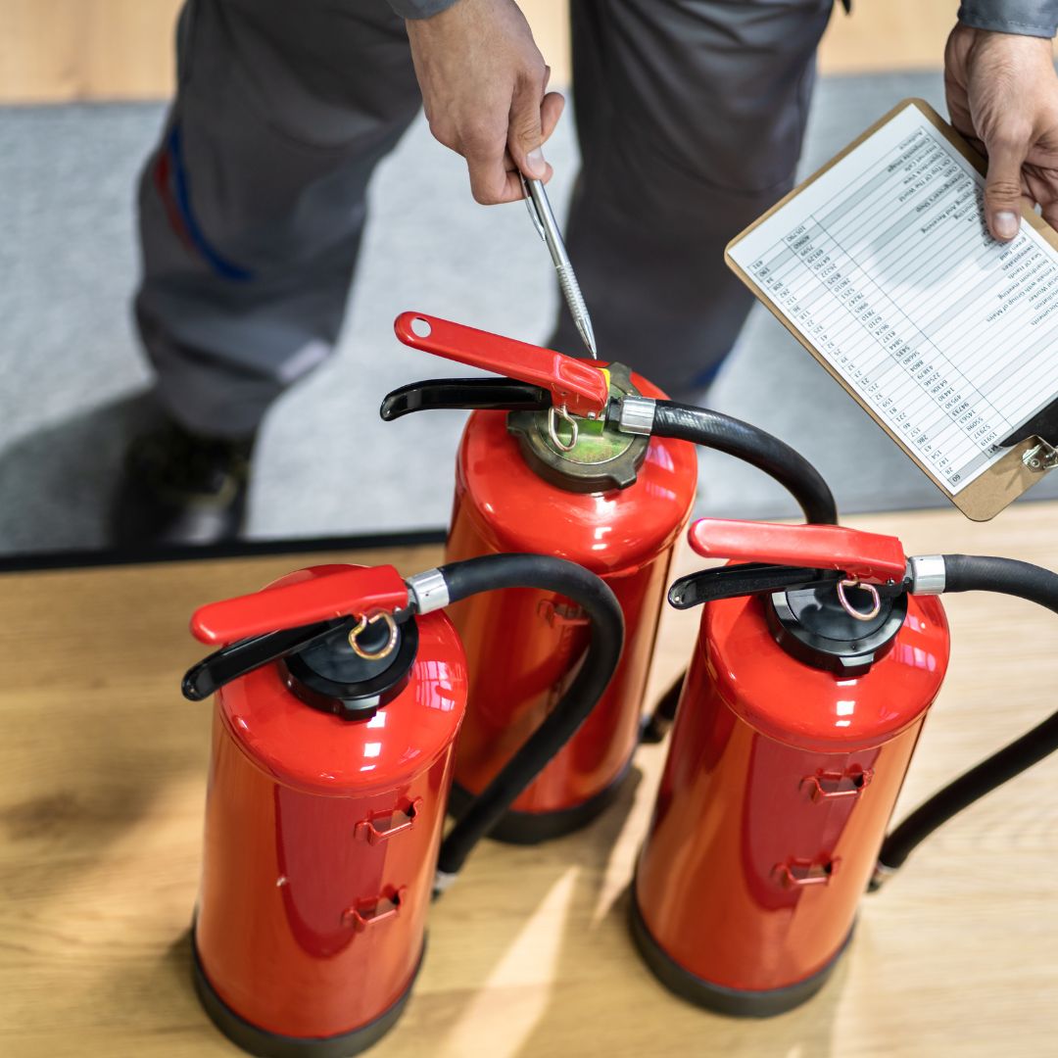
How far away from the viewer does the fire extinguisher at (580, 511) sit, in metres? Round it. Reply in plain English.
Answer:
1.4 m from the camera.
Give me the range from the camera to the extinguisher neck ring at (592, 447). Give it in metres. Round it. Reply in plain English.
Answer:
That's 1.4 m.
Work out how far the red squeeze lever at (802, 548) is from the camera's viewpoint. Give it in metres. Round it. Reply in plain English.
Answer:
1.3 m or so.
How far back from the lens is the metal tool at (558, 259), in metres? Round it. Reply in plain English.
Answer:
About 1.4 m from the camera.
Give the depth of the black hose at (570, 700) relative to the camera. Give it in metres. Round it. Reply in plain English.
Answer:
1.4 m or so.
